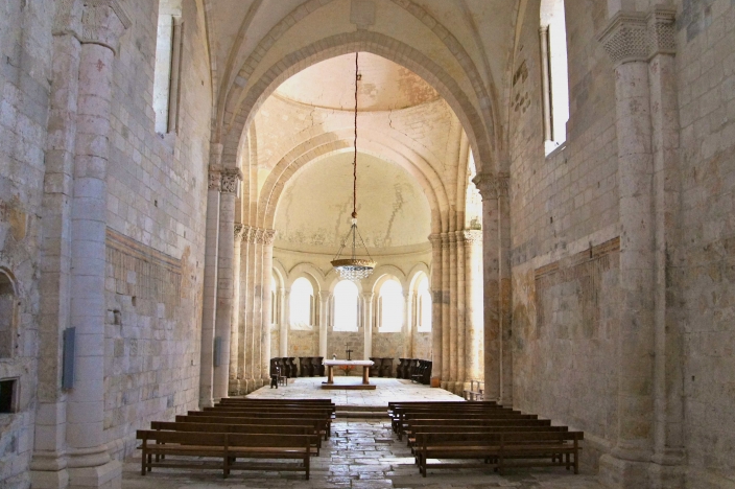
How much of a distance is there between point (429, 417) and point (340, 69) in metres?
15.4

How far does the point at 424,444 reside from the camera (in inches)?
355

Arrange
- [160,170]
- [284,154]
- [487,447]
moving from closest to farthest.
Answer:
1. [487,447]
2. [160,170]
3. [284,154]

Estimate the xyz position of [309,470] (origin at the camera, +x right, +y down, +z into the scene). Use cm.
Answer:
(-80, 313, 920)

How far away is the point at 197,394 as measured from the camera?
14.4 metres

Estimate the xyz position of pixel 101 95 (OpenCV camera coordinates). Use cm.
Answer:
(-324, -182, 810)

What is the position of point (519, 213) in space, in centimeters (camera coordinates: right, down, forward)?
(336, -68, 1468)

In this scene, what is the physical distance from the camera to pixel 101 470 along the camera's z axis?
7575mm

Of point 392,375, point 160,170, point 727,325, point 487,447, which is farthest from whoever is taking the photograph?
point 392,375

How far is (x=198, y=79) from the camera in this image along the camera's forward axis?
14085mm

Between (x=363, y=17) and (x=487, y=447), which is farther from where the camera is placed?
(x=363, y=17)

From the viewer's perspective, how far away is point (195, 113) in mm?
13891

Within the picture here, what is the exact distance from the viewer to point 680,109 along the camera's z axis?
8012 mm

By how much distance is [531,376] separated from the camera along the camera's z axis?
13.4m

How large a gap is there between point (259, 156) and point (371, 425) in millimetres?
12126

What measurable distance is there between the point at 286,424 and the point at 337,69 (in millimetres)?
16088

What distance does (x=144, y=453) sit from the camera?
892 cm

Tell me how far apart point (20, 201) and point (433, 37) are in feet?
39.6

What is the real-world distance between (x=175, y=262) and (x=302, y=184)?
17.5 metres

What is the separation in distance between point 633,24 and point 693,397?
14.9 ft

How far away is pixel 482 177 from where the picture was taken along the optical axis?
52.7 ft

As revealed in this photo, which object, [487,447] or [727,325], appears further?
[487,447]

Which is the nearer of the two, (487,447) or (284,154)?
(487,447)
